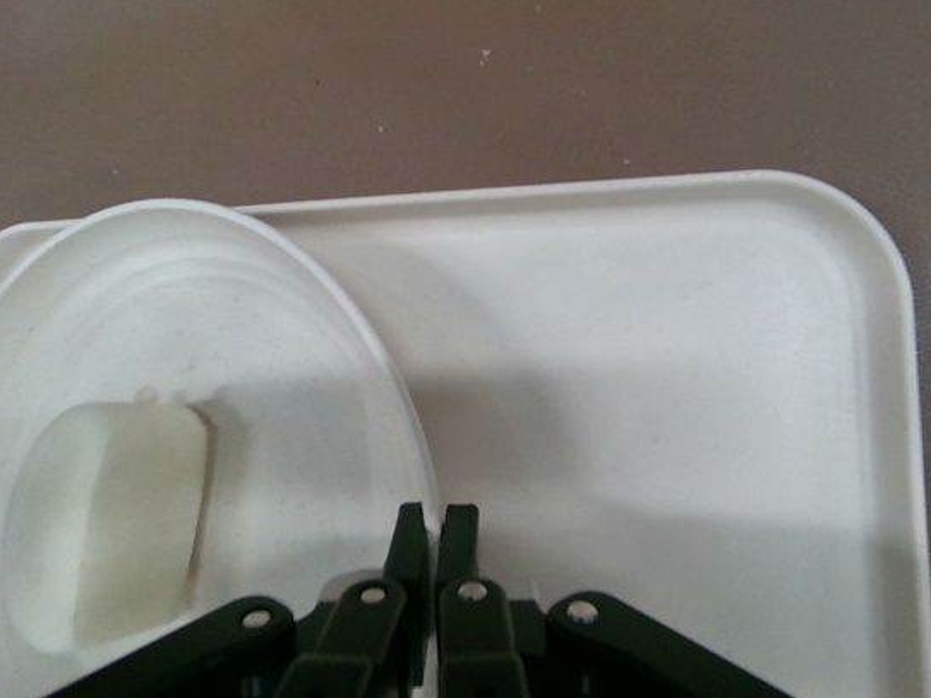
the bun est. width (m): 0.051
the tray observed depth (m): 0.174
